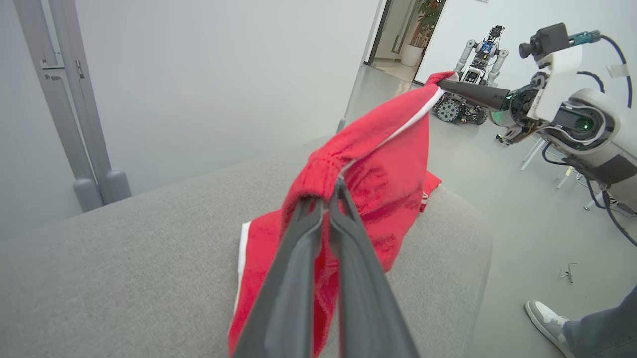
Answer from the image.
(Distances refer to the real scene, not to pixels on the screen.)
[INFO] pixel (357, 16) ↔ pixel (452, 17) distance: 346.2 centimeters.
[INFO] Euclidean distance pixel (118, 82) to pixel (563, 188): 274.1 centimeters.
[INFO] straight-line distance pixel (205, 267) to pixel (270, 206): 14.2 centimeters.
